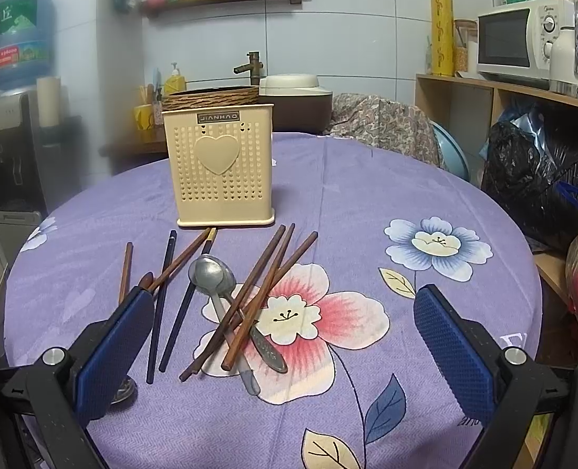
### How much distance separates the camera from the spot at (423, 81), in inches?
50.5

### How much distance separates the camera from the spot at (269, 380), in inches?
8.8

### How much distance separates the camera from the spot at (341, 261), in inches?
14.0

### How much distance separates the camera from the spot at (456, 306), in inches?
10.9

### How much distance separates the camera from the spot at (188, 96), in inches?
37.4

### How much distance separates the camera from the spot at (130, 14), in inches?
40.6

